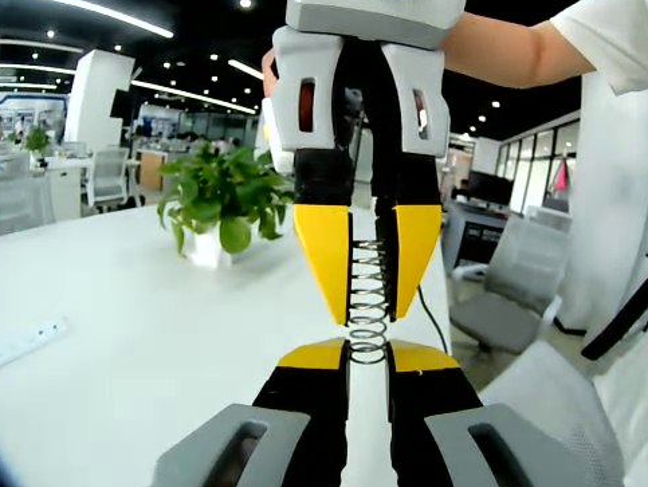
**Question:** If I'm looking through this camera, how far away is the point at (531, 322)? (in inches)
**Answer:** 44.7

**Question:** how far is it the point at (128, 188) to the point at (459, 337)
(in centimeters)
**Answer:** 346.9

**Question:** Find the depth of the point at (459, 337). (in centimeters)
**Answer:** 153.1

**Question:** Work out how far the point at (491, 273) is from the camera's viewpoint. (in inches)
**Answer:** 55.5

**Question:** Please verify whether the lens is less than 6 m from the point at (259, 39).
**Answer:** Yes

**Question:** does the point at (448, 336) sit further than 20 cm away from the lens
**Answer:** Yes

